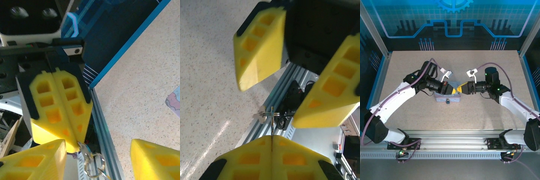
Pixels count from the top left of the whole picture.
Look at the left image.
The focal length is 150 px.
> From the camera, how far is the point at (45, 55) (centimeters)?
~12.8cm
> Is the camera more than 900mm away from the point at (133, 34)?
no
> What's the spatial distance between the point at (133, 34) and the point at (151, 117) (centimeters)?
~46.4cm
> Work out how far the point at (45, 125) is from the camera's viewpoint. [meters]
~0.103m
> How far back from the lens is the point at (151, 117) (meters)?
~0.372m
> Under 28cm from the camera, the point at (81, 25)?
no
